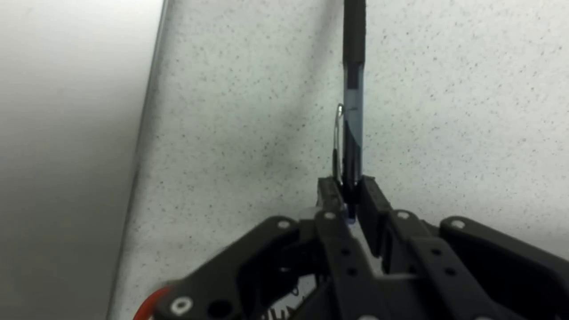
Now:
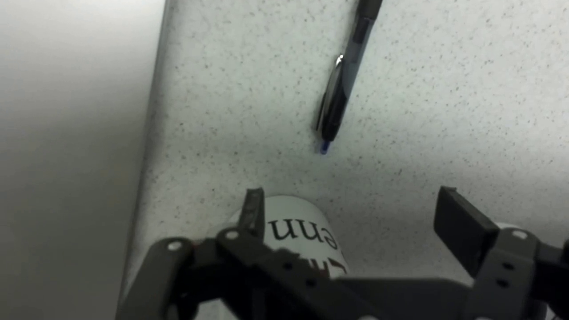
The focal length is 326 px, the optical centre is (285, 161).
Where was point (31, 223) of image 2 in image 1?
[26, 269]
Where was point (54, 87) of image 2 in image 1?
[50, 158]
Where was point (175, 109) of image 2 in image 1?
[156, 170]
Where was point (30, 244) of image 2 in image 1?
[24, 287]
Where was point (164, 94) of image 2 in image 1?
[146, 158]
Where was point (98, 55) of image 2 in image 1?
[88, 133]
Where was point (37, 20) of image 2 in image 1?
[37, 107]
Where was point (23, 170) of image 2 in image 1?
[21, 225]
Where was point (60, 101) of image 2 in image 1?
[55, 169]
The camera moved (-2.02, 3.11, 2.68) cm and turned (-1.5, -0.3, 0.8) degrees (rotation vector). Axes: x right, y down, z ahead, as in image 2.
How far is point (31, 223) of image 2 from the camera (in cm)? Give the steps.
In image 1: (26, 269)
Lens distortion: small
Corrected for the turn = (26, 269) rotated by (1.5, 0.3, -0.8) degrees = (32, 263)
Parallax in y = 263 − 223 = 40 px
Pixels from centre = 263 − 161 = 102 px
Depth = (focal length × move down − pixels from centre × move ahead) ÷ parallax = (326 × 3.11 − 102 × 2.68) ÷ 40 = (1013.86 − 273.36) ÷ 40 = 740.5 ÷ 40 = 18.5 cm
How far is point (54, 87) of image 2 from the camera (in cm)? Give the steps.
In image 1: (50, 158)
Lens distortion: small
Corrected for the turn = (50, 158) rotated by (1.5, 0.3, -0.8) degrees = (52, 153)
Parallax in y = 153 − 87 = 66 px
Pixels from centre = 153 − 161 = -8 px
Depth = (focal length × move down − pixels from centre × move ahead) ÷ parallax = (326 × 3.11 − (-8) × 2.68) ÷ 66 = (1013.86 − (-21.44)) ÷ 66 = 1035.3 ÷ 66 = 15.7 cm
